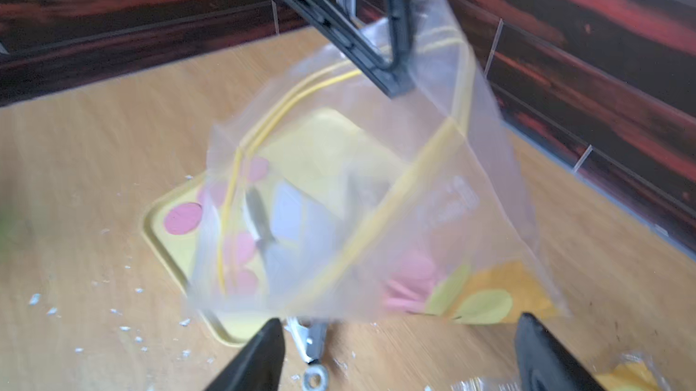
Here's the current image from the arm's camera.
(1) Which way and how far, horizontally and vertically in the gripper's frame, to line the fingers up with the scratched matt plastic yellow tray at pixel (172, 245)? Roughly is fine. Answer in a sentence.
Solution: The sideways and vertical offset from the gripper's axis to the scratched matt plastic yellow tray at pixel (172, 245) is 26 cm left and 16 cm down.
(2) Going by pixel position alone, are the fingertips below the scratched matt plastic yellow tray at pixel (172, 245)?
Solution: Yes.
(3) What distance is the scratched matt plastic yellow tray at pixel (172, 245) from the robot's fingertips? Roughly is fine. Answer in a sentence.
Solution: The straight-line distance between the gripper tips and the scratched matt plastic yellow tray at pixel (172, 245) is 38 cm.
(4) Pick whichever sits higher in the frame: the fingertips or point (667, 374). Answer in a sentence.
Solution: The fingertips are higher in the frame.
